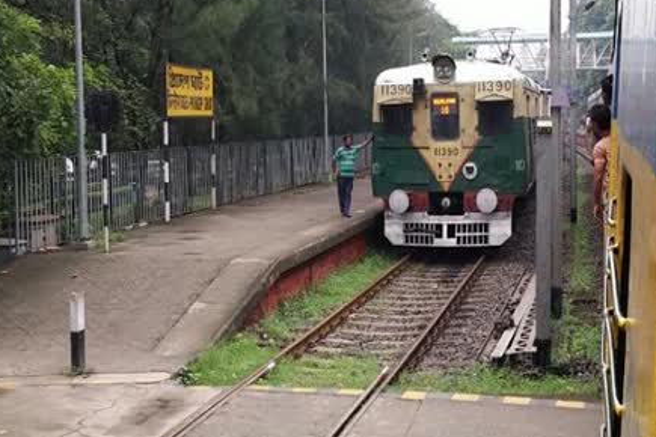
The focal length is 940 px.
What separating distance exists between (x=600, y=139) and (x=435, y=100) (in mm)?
5775

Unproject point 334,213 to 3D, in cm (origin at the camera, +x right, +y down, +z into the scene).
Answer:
(12, -11, 1889)

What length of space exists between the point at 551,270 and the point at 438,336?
1.92m

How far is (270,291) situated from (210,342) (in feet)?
8.27

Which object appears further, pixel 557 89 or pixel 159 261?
pixel 159 261

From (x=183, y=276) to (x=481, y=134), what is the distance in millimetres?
5618

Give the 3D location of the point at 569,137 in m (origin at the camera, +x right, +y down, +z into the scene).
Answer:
(6.58, -2.20, 25.36)

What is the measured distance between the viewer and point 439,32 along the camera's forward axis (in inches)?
2117

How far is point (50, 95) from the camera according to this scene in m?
13.0

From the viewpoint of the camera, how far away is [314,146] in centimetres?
2975

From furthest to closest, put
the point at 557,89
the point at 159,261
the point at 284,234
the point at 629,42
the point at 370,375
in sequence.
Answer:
the point at 284,234 > the point at 159,261 > the point at 557,89 > the point at 370,375 > the point at 629,42

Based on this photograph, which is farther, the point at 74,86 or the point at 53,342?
the point at 74,86

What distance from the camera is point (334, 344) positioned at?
32.4ft

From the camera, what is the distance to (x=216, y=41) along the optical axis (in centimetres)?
2115

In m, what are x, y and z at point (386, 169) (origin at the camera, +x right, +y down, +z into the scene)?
(0.96, -0.80, 15.27)

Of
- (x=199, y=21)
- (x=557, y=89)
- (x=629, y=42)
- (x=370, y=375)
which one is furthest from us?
(x=199, y=21)

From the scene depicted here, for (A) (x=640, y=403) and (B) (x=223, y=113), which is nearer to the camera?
(A) (x=640, y=403)

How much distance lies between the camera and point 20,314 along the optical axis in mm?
10423

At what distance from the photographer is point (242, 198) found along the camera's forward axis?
76.4ft

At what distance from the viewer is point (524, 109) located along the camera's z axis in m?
15.2

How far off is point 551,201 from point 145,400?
13.0 feet

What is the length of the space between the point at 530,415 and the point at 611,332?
3.51 m

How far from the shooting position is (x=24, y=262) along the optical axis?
512 inches
